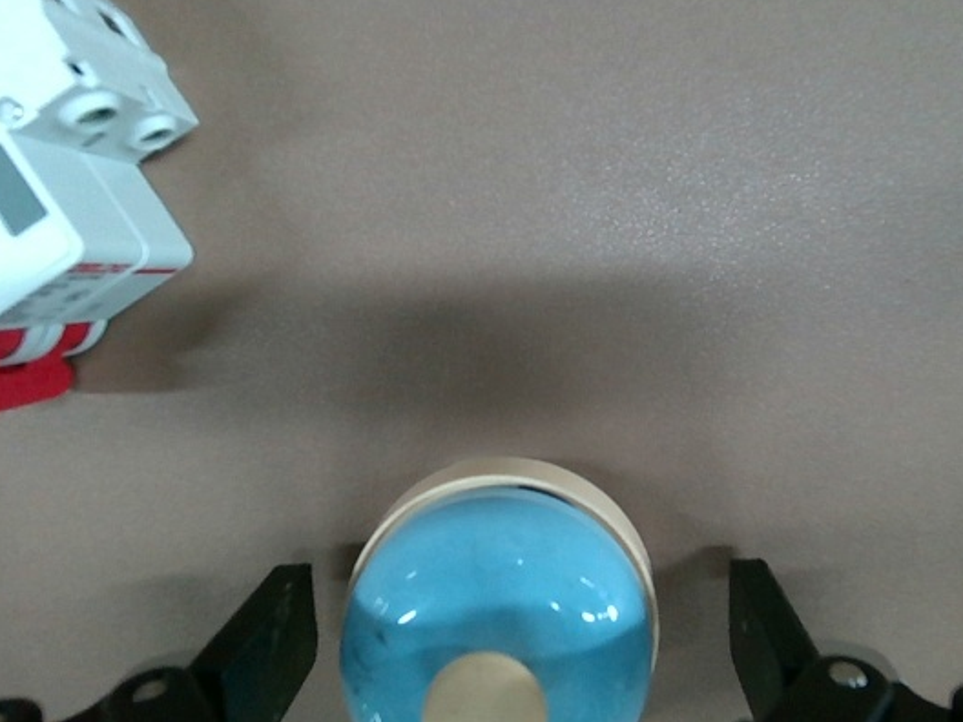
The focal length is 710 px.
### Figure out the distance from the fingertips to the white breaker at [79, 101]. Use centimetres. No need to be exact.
approx 13 centimetres

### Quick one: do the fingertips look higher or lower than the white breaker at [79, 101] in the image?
lower

